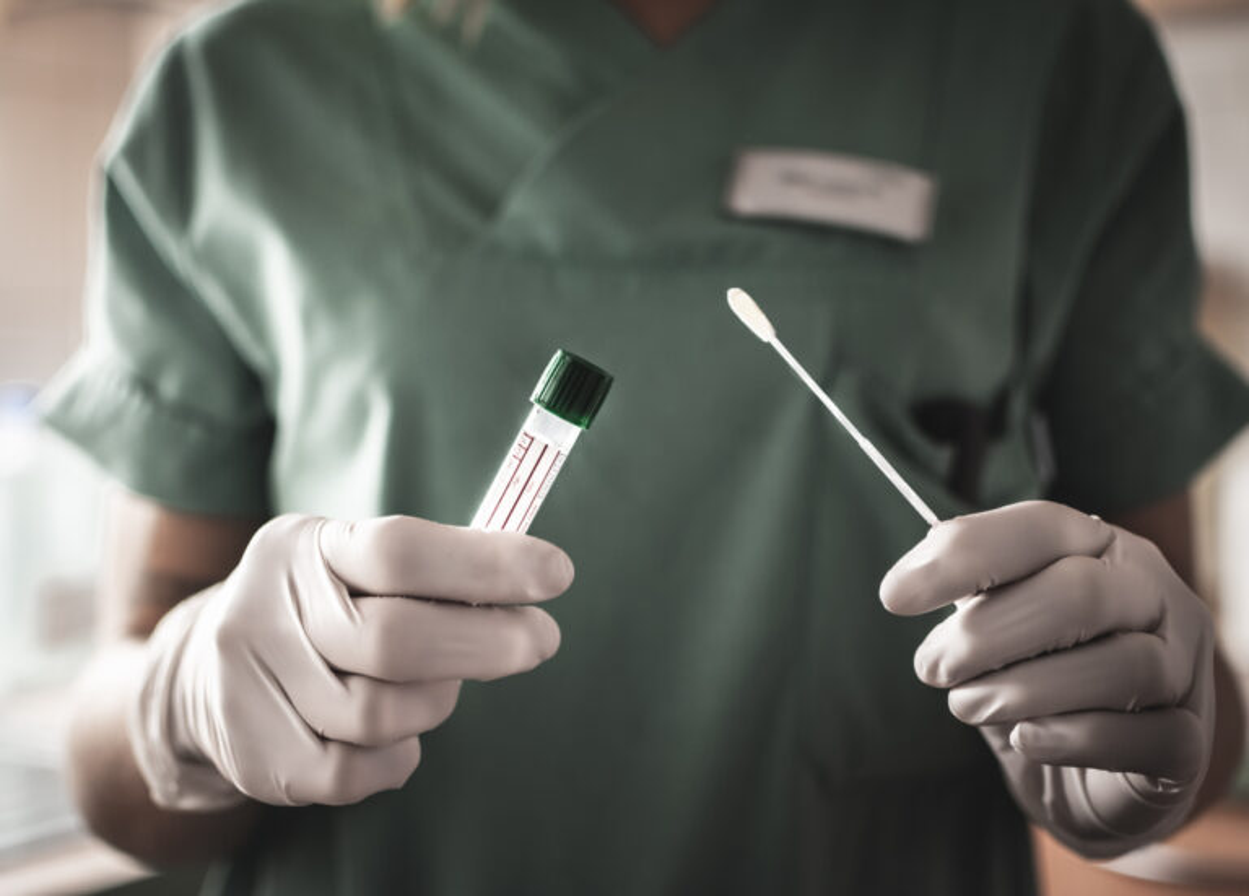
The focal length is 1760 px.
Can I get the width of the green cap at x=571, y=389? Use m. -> 0.019 m
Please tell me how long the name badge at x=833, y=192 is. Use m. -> 0.076 m
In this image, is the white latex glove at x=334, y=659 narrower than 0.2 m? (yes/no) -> Yes
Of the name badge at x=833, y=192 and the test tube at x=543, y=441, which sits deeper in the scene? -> The name badge
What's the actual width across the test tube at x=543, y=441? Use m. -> 0.015 m
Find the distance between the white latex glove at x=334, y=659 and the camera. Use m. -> 0.541 m
